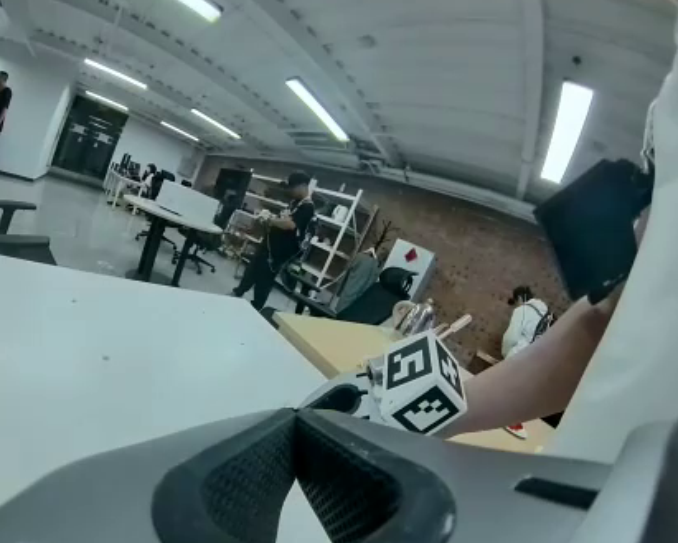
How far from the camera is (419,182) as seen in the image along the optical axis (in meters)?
3.672

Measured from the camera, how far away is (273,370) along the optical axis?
0.403 meters

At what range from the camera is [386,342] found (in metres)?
0.977

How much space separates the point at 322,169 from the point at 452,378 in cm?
520.6

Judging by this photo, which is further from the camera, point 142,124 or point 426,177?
point 142,124

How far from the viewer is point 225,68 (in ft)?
9.444

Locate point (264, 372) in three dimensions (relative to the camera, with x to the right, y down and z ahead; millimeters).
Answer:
(-121, 170, 385)

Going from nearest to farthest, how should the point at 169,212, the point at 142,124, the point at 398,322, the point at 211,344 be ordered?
the point at 211,344
the point at 398,322
the point at 169,212
the point at 142,124

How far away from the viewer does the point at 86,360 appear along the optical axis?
188mm

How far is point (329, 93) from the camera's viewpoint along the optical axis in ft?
9.644

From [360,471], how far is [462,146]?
143.00 inches

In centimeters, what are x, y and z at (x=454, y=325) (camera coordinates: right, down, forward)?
(28.4, 12.8, 59.2)

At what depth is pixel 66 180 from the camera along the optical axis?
11.425 ft

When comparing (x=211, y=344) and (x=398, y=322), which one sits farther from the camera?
(x=398, y=322)

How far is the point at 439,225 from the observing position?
3.675 meters

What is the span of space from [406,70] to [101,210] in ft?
17.282

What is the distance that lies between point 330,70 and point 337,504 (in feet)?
10.383

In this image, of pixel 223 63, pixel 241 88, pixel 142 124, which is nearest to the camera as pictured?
pixel 223 63

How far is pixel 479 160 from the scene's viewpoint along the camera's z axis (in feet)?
9.961

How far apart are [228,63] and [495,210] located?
4.222 metres

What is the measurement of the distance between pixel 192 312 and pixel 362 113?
329.8cm

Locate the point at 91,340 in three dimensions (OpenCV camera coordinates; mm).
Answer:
(-316, 87, 218)

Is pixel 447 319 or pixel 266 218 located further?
pixel 447 319
